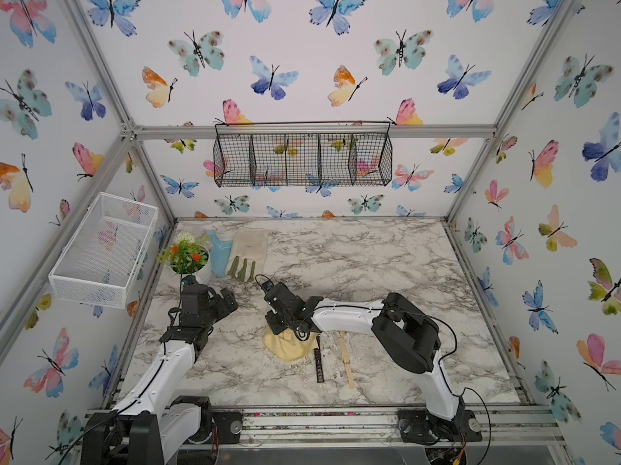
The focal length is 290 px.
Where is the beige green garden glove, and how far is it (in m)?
(249, 245), 1.119 m
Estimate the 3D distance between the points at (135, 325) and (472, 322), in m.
1.109
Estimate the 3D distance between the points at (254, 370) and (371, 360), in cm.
34.3
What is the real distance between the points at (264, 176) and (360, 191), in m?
0.384
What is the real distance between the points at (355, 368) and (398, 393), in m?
0.129
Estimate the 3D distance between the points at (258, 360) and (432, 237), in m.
0.814
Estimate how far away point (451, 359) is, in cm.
86.9
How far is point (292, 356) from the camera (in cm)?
87.2
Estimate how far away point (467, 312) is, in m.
0.967
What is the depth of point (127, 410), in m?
0.431
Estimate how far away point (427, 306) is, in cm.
98.0
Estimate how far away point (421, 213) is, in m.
1.268
